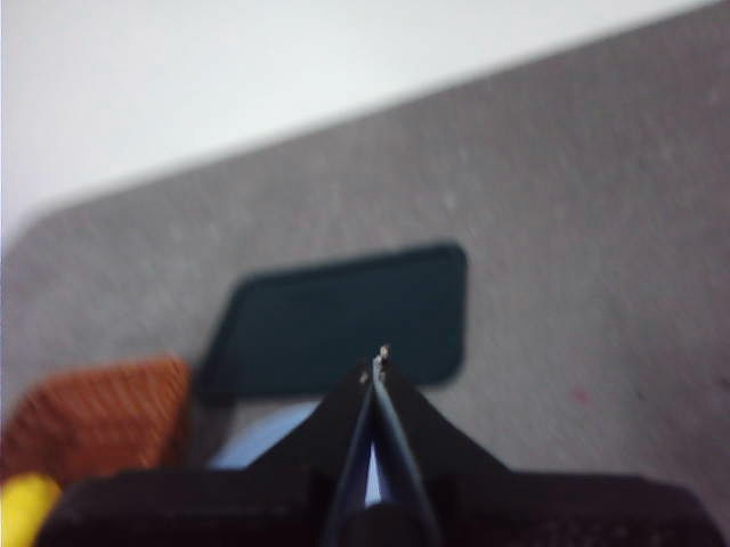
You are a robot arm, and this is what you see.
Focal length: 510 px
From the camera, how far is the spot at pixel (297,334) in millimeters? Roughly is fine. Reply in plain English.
Seen from the camera, the spot at pixel (297,334) lies at a depth of 501 mm.
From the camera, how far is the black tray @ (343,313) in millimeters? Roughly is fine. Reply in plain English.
Seen from the camera, the black tray @ (343,313) lies at a depth of 495 mm.
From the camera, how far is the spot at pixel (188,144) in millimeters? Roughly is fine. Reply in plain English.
Seen from the camera, the spot at pixel (188,144) lies at a depth of 868 mm.
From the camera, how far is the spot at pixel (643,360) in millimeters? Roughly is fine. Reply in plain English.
Seen from the camera, the spot at pixel (643,360) lies at a depth of 369 mm.
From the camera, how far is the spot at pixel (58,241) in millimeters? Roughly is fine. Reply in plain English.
Seen from the camera, the spot at pixel (58,241) lies at a depth of 876 mm.
